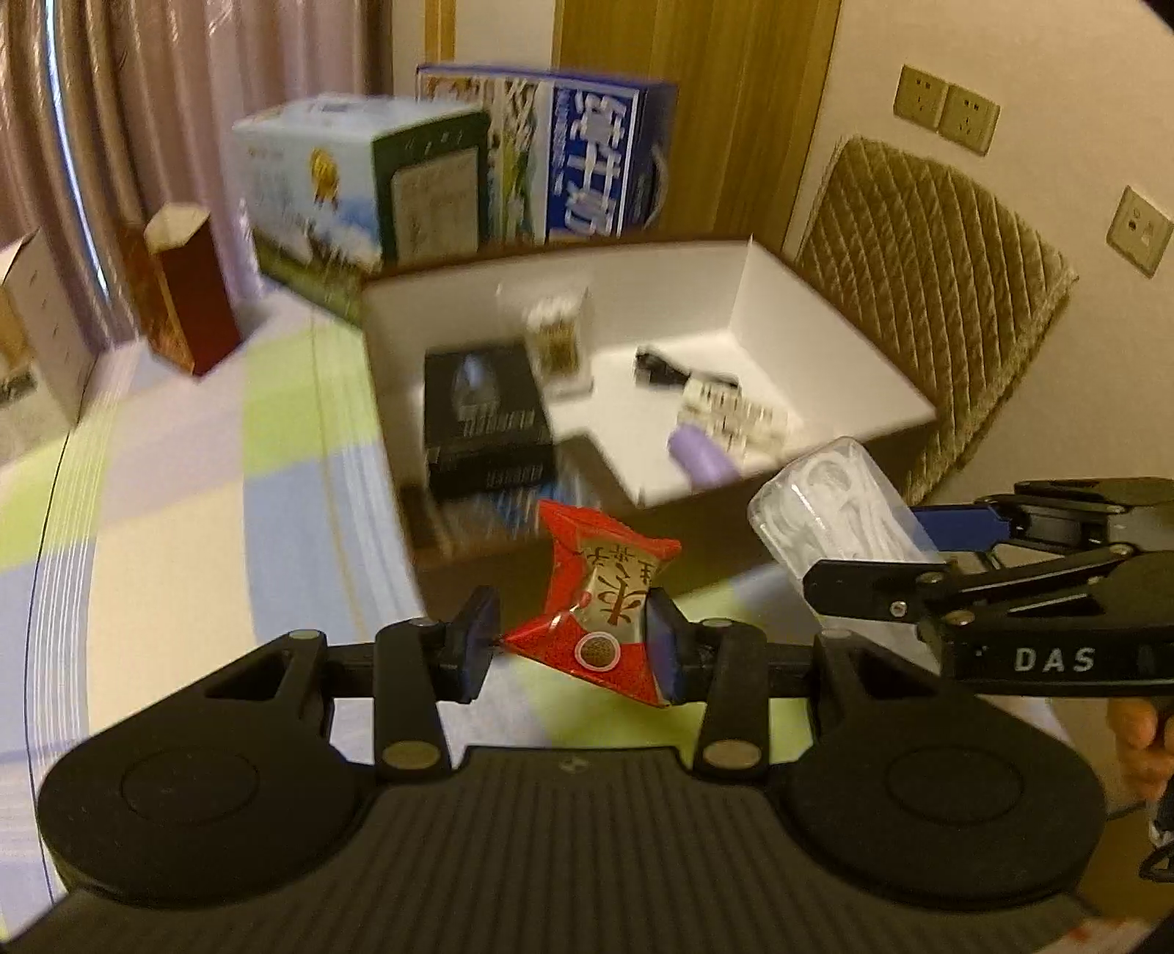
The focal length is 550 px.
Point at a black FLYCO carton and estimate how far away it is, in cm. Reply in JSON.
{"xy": [486, 428], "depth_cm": 33.1}
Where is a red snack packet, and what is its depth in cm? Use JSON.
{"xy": [588, 630], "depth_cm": 14.0}
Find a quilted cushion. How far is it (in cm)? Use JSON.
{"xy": [927, 263], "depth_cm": 62.5}
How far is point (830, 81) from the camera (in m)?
0.67
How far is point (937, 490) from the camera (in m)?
0.78
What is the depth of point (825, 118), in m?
0.71
